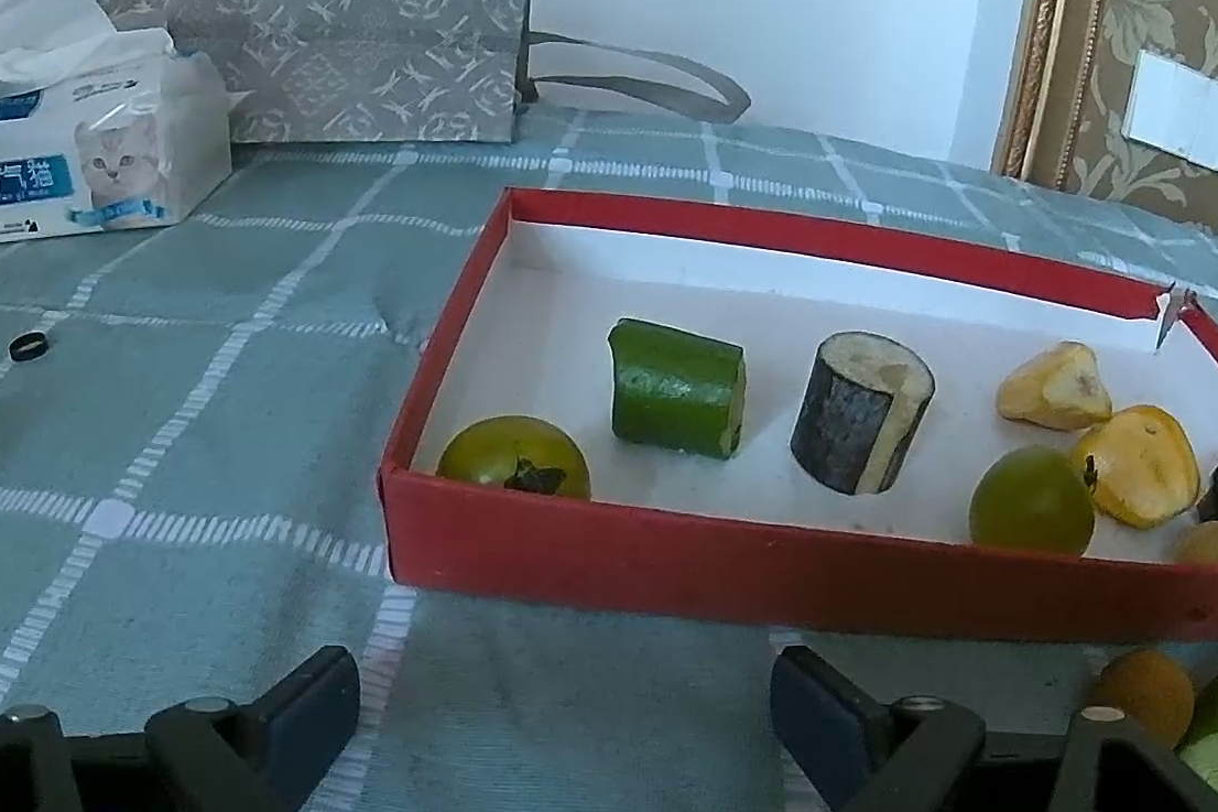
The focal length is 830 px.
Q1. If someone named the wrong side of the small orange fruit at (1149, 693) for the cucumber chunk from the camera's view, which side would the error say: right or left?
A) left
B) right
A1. B) right

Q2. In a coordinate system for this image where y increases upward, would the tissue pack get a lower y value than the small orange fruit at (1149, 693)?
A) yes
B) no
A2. B) no

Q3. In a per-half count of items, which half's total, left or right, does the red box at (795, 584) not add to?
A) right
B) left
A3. B) left

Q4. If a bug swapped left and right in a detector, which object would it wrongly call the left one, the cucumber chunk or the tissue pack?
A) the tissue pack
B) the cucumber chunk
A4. B) the cucumber chunk

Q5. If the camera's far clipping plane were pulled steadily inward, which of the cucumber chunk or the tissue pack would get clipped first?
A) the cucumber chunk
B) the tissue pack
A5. B) the tissue pack

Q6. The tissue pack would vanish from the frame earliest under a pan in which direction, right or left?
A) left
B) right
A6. B) right

